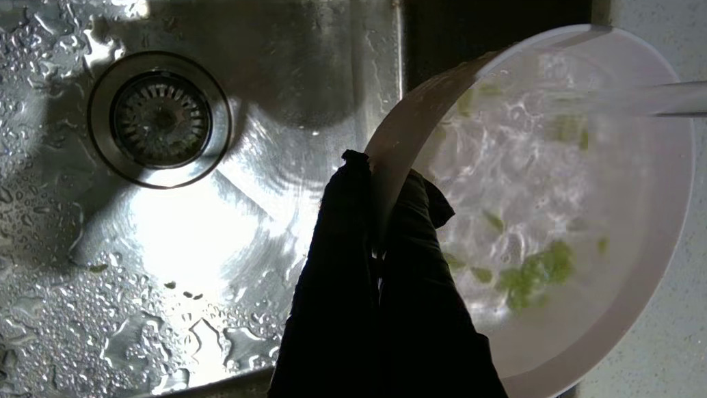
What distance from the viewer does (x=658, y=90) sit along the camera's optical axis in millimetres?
162

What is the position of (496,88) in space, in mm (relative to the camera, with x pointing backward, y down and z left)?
(-166, -40, -52)

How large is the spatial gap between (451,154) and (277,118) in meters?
0.273

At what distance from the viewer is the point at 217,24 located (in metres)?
0.377

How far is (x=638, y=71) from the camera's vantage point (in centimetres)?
15.8

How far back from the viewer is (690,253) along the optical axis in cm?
35.5

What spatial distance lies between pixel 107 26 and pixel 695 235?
485 millimetres

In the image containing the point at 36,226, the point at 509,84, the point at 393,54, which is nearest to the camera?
the point at 509,84

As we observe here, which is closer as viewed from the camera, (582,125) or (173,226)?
(582,125)

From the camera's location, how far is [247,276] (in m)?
0.435

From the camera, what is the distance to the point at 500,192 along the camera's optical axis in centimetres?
18.4

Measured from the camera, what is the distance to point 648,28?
294mm

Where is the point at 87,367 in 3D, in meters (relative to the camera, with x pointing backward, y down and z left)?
(-0.394, 0.157, 0.247)

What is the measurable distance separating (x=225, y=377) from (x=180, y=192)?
0.198 m

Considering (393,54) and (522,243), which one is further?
(393,54)

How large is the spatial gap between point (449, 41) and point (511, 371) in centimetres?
26.4

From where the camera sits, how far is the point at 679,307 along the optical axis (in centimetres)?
36.8

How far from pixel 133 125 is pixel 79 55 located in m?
0.066

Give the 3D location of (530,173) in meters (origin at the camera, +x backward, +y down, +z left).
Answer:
(-0.184, -0.010, -0.071)

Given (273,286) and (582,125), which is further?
(273,286)

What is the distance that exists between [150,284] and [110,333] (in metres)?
0.058

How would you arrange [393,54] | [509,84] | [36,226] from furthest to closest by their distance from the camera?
[393,54], [36,226], [509,84]

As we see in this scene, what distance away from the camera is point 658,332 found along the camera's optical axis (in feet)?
1.213
